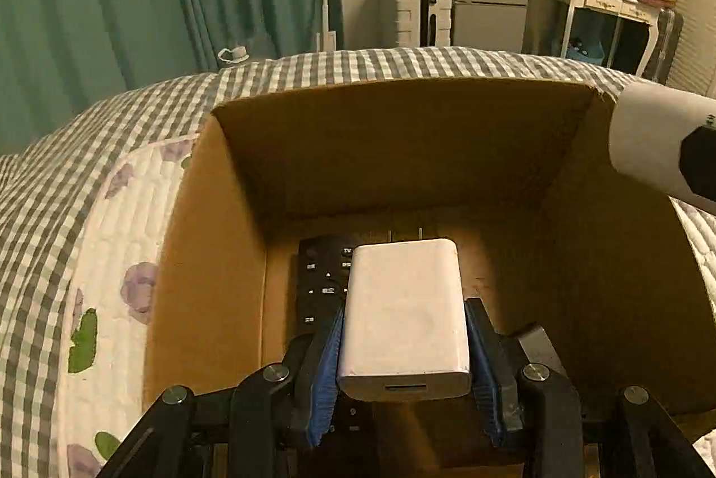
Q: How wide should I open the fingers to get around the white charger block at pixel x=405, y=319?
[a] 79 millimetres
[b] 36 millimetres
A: [b]
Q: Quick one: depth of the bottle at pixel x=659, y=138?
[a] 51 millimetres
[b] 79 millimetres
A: [b]
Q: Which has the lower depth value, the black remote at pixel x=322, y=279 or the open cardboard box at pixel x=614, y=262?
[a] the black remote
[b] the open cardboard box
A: [b]
